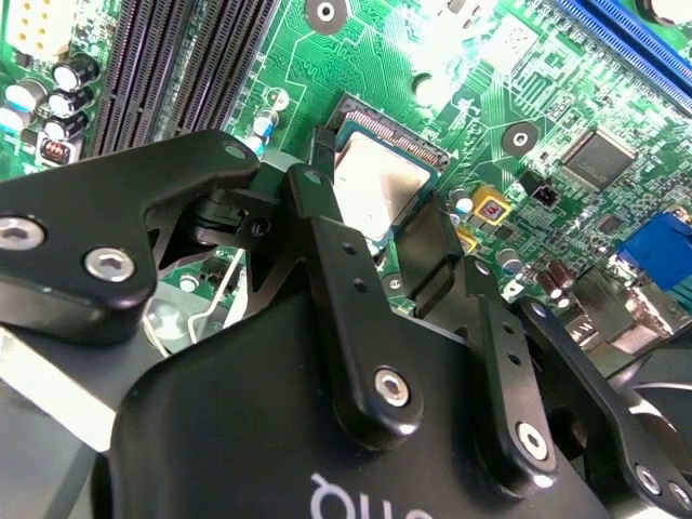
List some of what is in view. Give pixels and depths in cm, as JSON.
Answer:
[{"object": "open socket", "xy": [390, 132], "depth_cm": 14.2}]

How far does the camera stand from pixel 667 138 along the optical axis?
14.5 centimetres

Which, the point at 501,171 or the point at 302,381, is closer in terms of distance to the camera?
the point at 302,381

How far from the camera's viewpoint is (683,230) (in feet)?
0.515

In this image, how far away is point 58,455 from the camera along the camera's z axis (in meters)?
0.213

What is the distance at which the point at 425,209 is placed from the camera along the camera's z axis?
0.157 m

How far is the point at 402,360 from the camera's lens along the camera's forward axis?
7.3cm

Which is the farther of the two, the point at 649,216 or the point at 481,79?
the point at 649,216

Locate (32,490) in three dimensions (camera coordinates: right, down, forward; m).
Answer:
(-0.145, 0.108, 0.198)

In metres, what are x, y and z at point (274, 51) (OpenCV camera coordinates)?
(-0.021, -0.062, 0.129)

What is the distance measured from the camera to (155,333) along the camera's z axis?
0.195m

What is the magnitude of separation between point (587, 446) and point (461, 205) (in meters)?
0.083

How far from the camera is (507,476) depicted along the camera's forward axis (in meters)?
0.069

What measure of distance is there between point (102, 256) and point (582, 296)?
0.179m

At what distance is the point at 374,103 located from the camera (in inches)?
5.45

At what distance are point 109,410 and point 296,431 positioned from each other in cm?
2.6

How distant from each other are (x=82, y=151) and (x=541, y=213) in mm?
168
